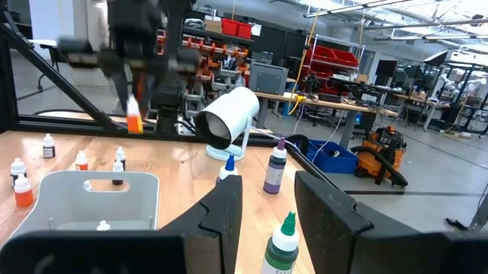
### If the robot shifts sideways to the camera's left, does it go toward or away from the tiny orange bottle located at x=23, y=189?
toward

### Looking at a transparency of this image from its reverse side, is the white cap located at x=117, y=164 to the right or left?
right

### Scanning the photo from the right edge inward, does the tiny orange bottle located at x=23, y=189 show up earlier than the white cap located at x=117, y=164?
no

